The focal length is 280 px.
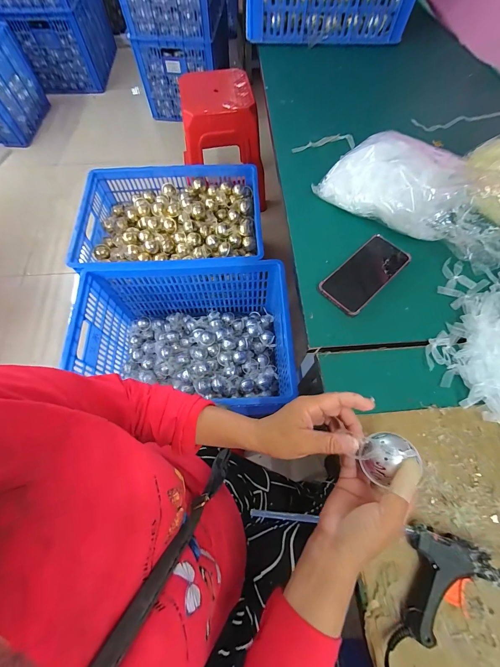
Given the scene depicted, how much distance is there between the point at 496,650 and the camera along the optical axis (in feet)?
0.994

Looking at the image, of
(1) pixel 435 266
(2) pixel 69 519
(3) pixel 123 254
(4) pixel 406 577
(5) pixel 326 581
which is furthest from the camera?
(3) pixel 123 254

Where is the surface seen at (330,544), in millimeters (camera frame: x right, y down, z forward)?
(77, 201, 266)

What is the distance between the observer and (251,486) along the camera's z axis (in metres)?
0.520

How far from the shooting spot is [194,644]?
210 mm

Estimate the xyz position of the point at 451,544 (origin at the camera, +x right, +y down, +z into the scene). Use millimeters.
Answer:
(231, 242, 319)

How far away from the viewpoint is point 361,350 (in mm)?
443

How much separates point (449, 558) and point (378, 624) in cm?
10.7

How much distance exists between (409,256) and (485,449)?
0.327 m

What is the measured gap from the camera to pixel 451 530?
340 mm

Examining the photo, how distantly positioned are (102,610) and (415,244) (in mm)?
625

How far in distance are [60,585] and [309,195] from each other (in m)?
0.636

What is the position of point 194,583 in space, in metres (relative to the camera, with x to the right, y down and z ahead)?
(-0.048, 0.214, 0.238)

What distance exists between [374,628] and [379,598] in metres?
0.028

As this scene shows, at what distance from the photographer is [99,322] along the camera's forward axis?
98.8 centimetres

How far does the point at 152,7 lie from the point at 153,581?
2414 millimetres

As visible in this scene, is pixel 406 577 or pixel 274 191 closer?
pixel 406 577

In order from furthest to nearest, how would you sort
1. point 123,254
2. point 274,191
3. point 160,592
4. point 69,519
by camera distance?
point 274,191, point 123,254, point 160,592, point 69,519

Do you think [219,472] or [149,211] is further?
[149,211]

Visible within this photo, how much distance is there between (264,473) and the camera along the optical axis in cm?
56.5

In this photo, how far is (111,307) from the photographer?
3.525ft

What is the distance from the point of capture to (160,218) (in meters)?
1.118

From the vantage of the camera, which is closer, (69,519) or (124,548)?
(69,519)
